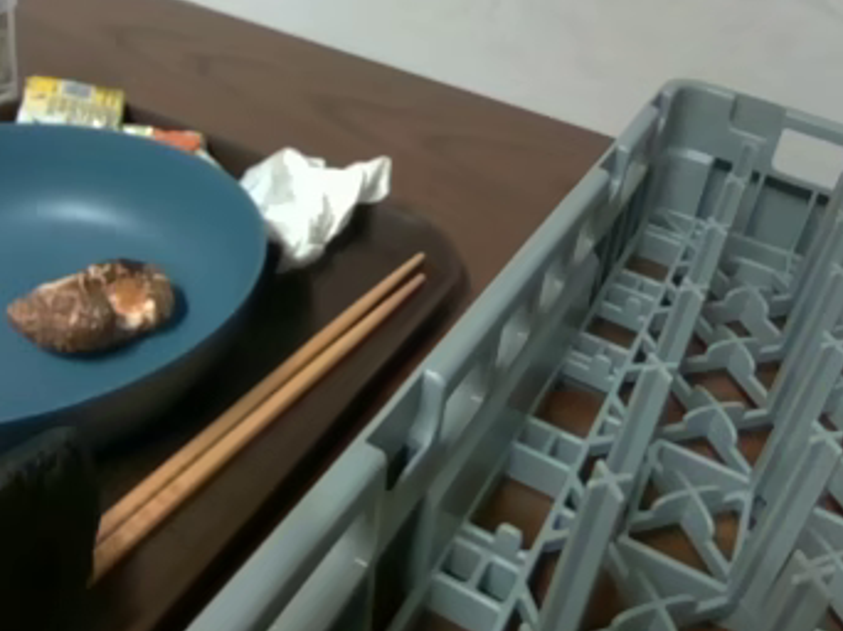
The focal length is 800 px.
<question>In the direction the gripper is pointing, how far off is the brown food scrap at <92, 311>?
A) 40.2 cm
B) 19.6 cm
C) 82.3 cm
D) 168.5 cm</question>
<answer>B) 19.6 cm</answer>
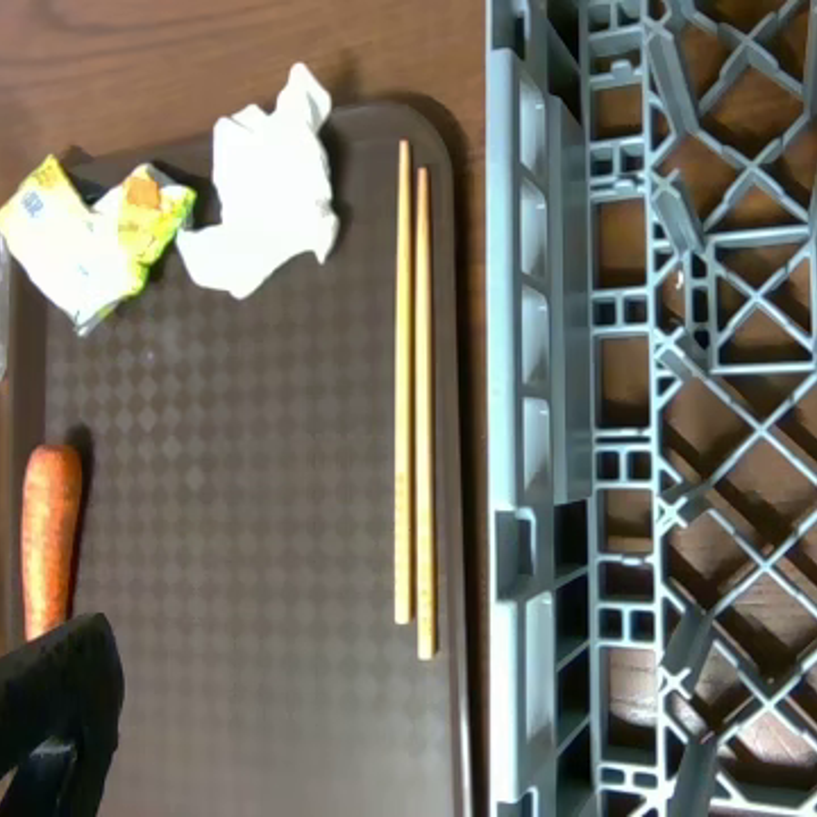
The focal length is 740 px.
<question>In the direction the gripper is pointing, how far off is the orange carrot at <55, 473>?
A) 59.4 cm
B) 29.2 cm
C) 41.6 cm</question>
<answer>B) 29.2 cm</answer>
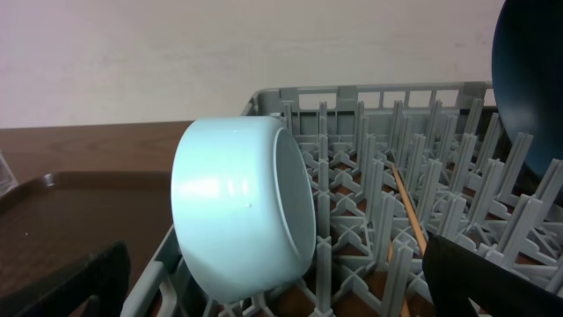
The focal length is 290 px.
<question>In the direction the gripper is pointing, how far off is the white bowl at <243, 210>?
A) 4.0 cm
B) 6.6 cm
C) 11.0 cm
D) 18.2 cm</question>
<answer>A) 4.0 cm</answer>
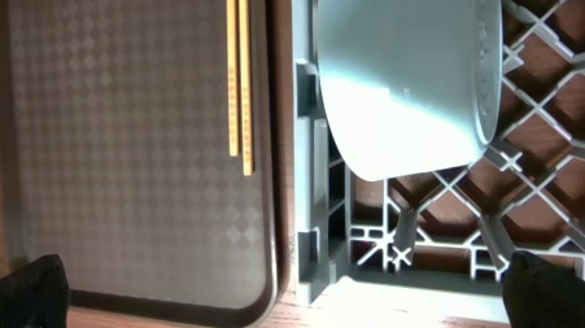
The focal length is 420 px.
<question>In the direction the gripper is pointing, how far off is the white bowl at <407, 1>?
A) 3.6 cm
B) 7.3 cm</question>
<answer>B) 7.3 cm</answer>
